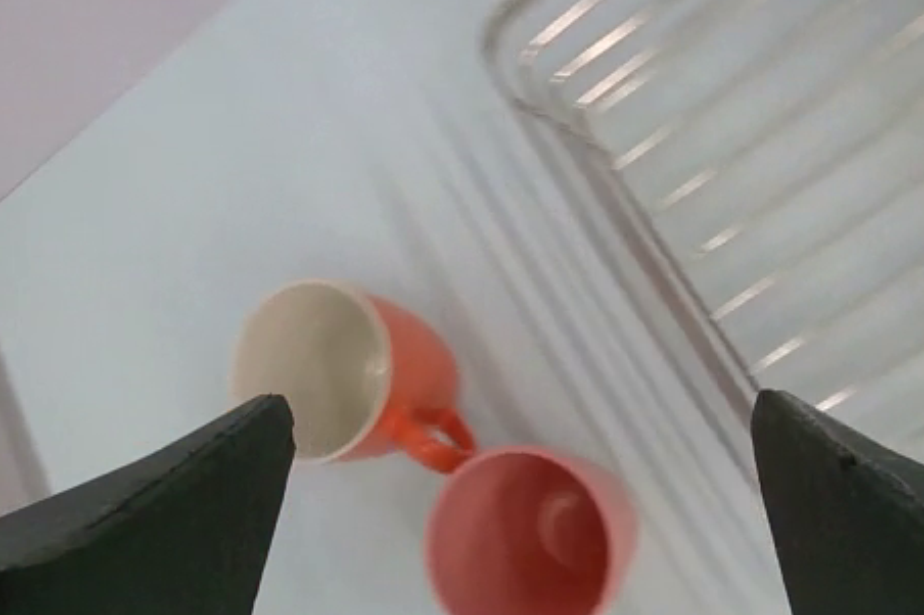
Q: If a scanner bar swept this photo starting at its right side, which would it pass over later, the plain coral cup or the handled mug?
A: the handled mug
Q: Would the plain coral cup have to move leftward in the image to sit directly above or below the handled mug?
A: yes
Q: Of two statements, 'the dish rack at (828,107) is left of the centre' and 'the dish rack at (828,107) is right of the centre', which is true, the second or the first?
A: the second
